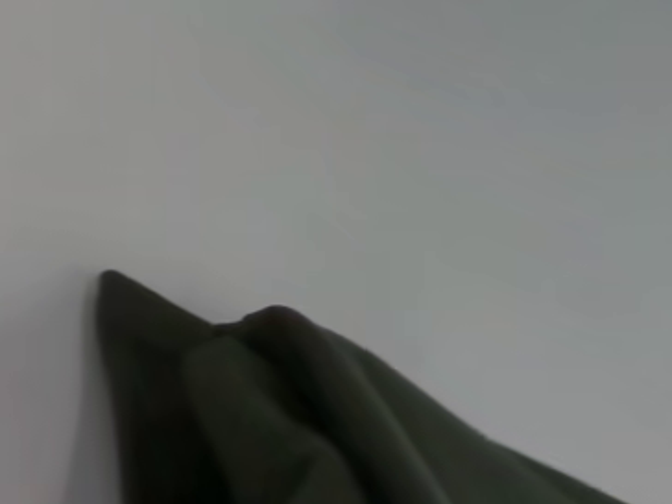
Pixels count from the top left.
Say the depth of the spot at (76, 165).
Approximately 35.3 cm.
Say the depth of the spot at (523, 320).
Approximately 46.6 cm.
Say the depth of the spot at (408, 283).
Approximately 43.3 cm.
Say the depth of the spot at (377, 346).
Approximately 39.8 cm.
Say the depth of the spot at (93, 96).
Approximately 37.7 cm.
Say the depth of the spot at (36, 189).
Approximately 33.6 cm.
